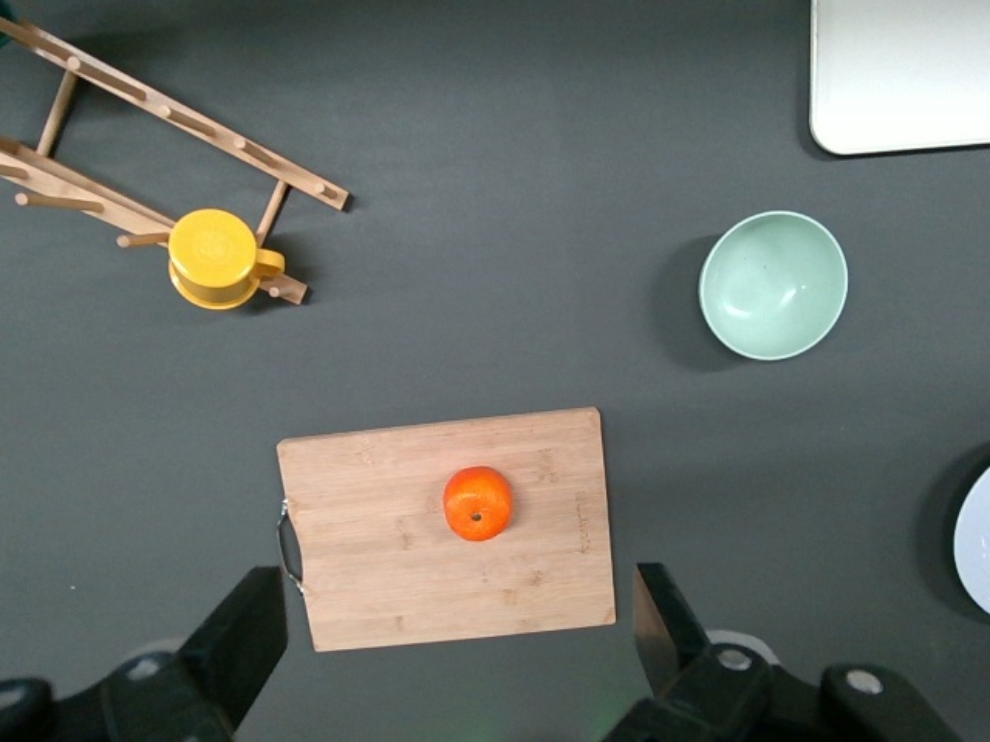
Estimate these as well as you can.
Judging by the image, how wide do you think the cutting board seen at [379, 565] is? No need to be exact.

around 0.33 m

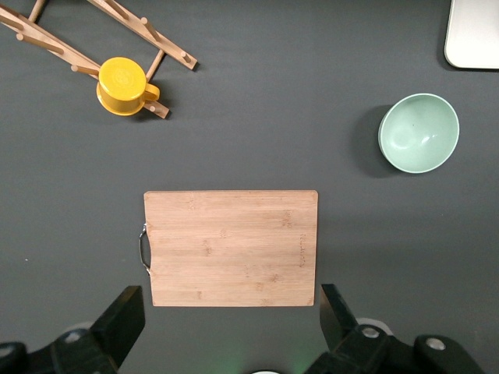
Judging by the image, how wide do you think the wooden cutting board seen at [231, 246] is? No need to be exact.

around 0.33 m

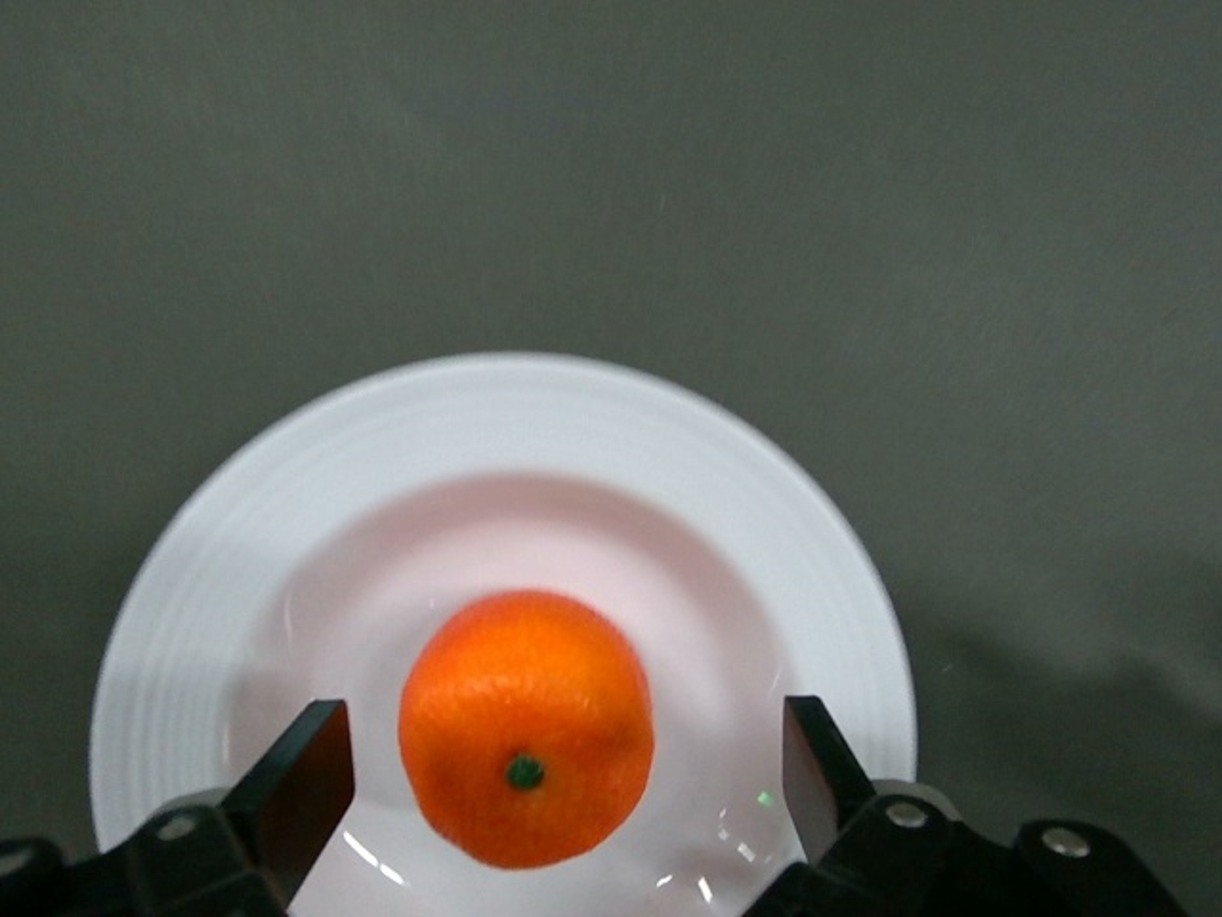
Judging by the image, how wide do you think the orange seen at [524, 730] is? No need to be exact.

around 0.06 m

